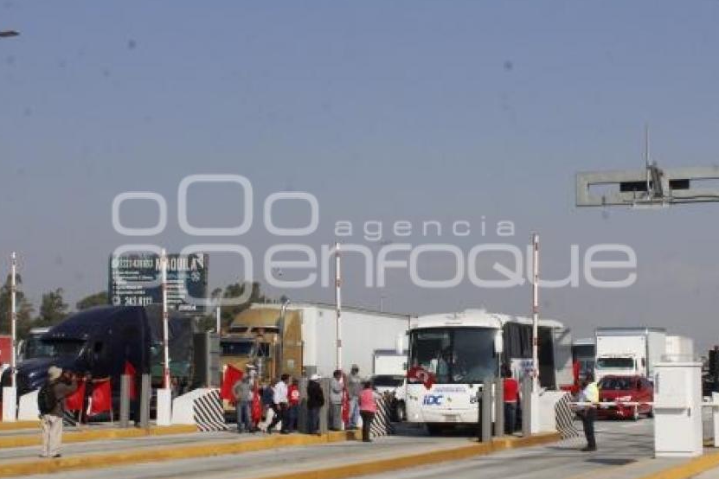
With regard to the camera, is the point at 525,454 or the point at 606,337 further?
the point at 606,337

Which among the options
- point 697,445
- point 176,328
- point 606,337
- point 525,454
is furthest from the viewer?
point 606,337

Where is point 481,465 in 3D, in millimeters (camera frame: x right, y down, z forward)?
(2348, 4354, 27320)

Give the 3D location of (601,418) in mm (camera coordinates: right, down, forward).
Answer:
(8481, 6255, 49710)

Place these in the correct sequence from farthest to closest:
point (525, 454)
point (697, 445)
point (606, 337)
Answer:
point (606, 337), point (525, 454), point (697, 445)

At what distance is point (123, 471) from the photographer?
2481cm

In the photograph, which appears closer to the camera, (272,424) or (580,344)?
(272,424)

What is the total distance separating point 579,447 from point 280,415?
753 centimetres

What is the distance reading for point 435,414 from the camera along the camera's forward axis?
118ft

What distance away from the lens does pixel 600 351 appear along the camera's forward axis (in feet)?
197

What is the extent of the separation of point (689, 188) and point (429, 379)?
9.08 m

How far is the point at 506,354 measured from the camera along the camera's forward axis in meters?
36.7

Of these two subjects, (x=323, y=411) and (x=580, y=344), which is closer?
(x=323, y=411)

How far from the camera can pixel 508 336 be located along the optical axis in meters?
37.3

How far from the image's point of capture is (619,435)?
38.4 meters

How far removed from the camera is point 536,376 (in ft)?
113

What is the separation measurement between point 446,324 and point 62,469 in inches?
558

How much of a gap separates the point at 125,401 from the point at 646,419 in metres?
22.6

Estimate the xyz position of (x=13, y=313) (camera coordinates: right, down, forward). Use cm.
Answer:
(-854, 183, 3501)

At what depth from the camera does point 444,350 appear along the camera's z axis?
36.5 m

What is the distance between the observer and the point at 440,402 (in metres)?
36.0

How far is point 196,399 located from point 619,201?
12.7 metres

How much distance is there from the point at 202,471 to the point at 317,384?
30.1 ft
